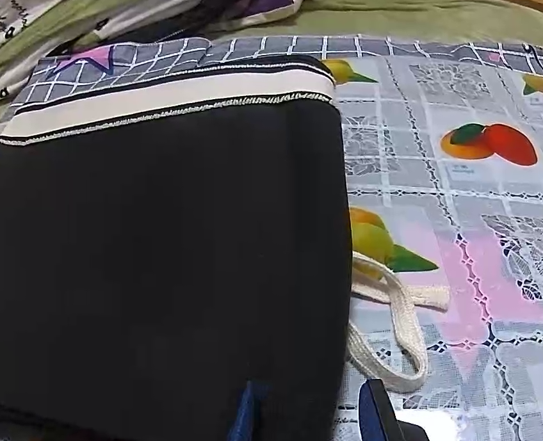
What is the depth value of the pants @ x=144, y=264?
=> 17.0 cm
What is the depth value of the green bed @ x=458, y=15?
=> 64.3 cm
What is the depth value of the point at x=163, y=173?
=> 20.7 cm
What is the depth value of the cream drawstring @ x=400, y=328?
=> 17.0 cm
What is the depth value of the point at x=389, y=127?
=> 31.0 cm
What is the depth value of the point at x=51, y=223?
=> 20.4 cm
